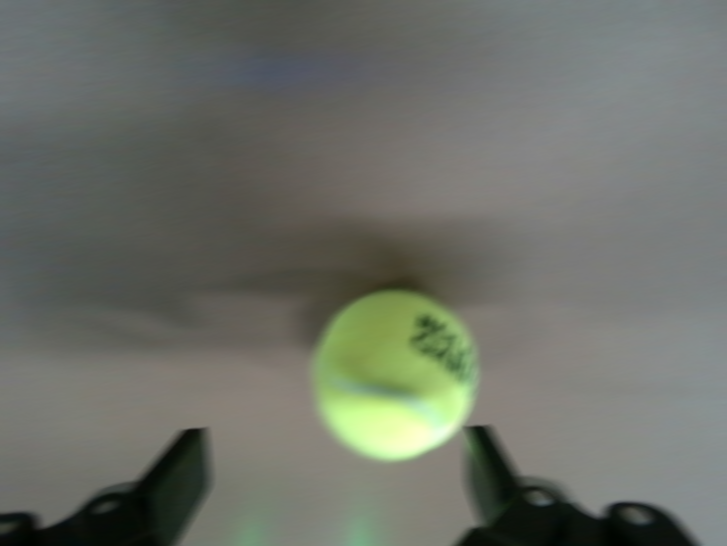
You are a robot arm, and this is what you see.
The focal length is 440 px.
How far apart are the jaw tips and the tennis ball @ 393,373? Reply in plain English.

Right now, the tennis ball @ 393,373 is 3.2 cm from the gripper tips.

